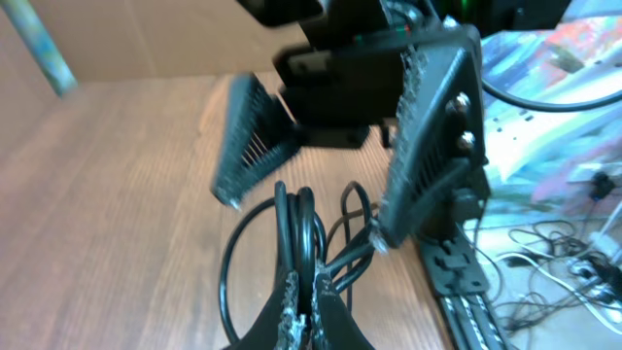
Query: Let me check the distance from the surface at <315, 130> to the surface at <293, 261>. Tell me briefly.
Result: It comes to 4.9 inches.
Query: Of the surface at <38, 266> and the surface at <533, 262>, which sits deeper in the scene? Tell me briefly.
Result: The surface at <533, 262> is more distant.
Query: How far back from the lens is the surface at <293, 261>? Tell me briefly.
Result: It's roughly 4.0 inches from the lens.
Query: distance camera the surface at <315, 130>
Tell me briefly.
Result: Roughly 8.3 inches from the viewpoint.
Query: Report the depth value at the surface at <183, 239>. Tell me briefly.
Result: That's 18.8 inches.
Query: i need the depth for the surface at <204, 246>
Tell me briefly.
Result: The surface at <204, 246> sits about 18.4 inches away.
